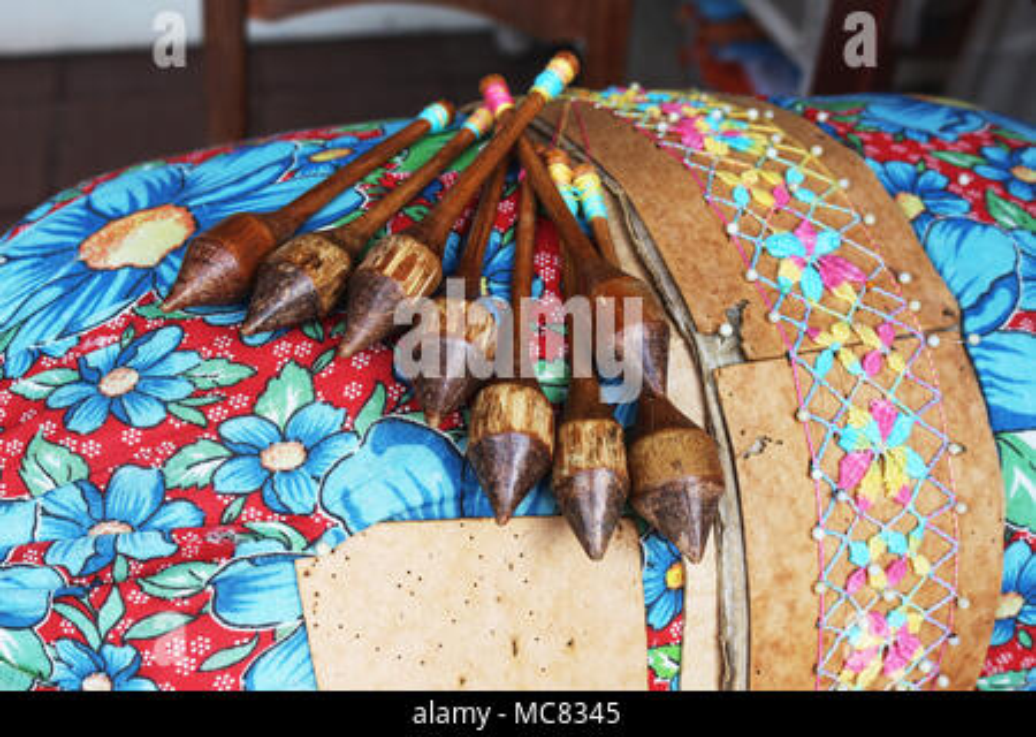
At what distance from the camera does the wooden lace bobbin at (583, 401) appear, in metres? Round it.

0.51 metres

